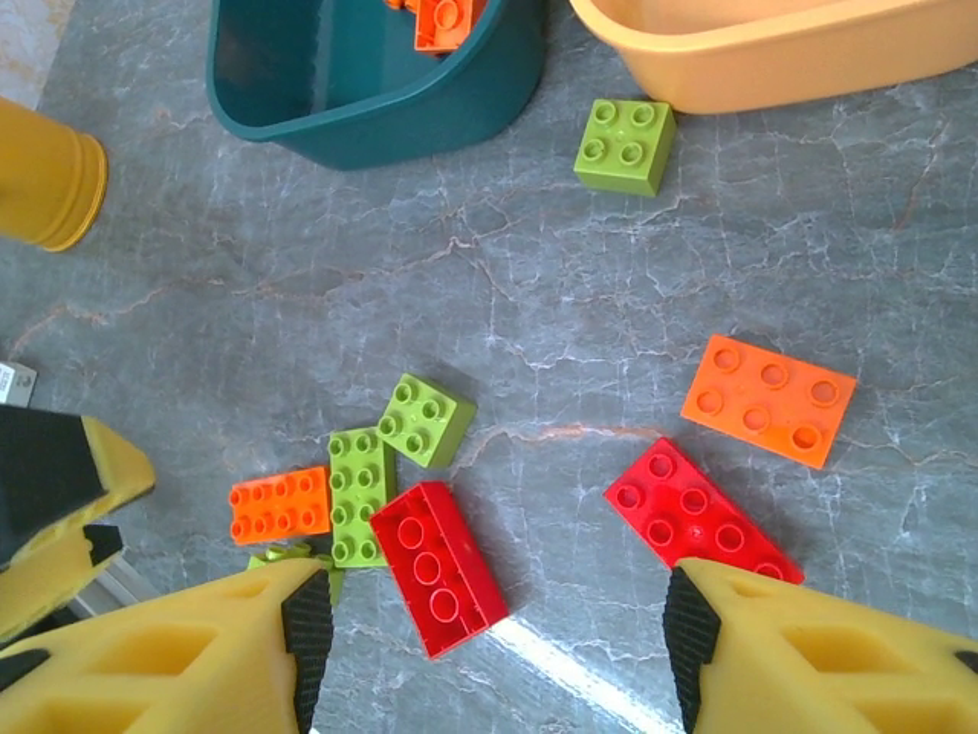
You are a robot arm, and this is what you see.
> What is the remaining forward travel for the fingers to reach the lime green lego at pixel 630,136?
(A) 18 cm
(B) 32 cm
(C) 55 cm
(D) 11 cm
(A) 18 cm
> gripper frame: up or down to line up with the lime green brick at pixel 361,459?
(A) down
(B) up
(A) down
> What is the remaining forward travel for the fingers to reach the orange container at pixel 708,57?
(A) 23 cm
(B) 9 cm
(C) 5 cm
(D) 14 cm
(D) 14 cm
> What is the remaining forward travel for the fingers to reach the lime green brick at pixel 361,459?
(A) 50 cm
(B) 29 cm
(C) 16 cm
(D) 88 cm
(C) 16 cm
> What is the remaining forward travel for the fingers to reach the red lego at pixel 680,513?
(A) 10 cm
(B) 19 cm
(A) 10 cm
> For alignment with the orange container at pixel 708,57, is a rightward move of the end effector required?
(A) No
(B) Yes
(B) Yes
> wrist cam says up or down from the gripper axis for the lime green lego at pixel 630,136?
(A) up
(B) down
(A) up
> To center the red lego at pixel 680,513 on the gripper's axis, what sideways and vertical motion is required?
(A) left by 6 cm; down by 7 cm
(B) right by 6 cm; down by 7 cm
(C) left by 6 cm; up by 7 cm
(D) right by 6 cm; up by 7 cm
(B) right by 6 cm; down by 7 cm
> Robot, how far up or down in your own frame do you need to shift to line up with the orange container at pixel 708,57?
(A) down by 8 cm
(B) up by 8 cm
(B) up by 8 cm
